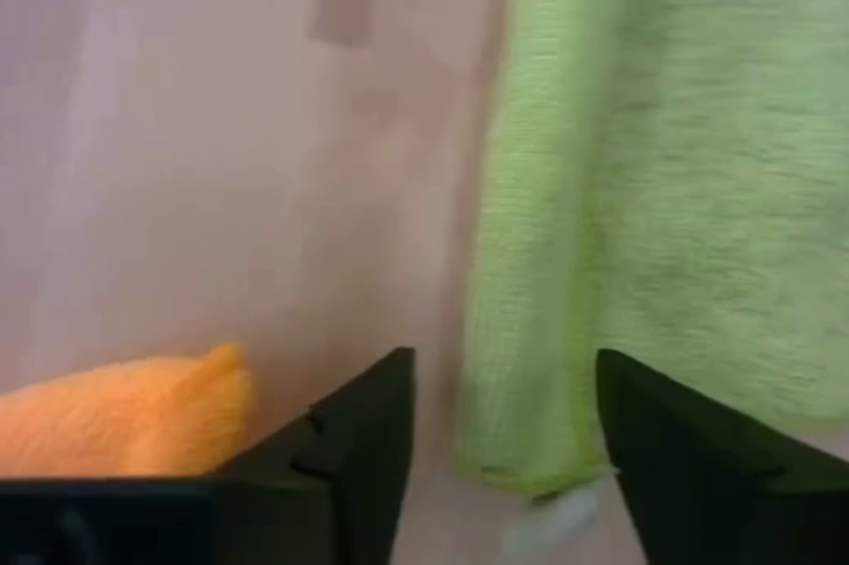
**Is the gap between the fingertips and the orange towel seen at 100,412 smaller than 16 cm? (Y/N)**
Y

